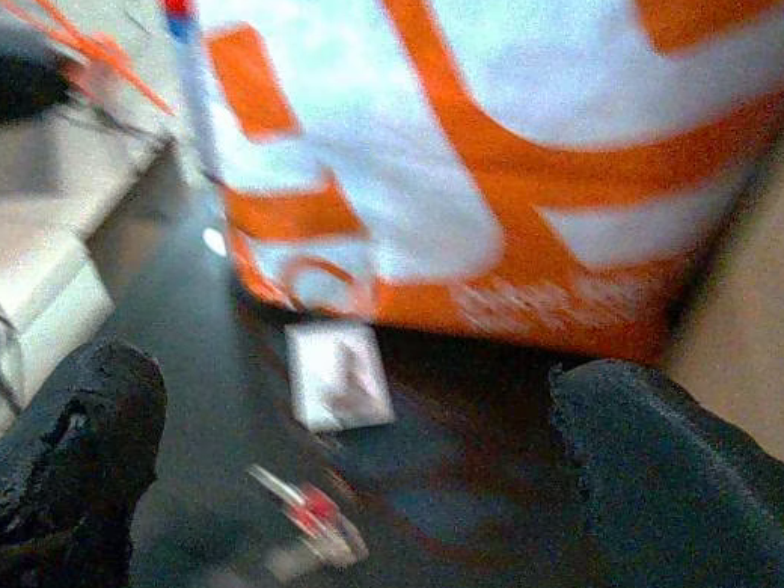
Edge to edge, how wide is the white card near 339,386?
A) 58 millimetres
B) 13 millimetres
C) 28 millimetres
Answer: A)
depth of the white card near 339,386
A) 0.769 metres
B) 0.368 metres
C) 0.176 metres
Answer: B)
